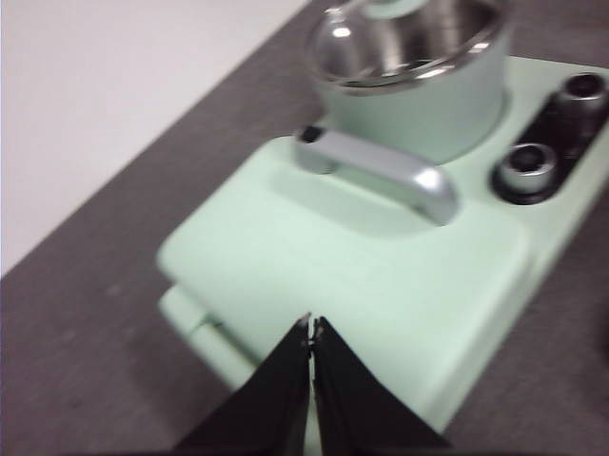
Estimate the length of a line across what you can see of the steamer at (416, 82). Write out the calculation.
Physical size ≈ 14.5 cm
Edges: (316, 82), (503, 82)
Apparent size = 503 − 316 = 187 px
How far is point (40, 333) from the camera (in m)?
0.502
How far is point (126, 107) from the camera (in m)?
0.632
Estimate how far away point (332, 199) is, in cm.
33.9
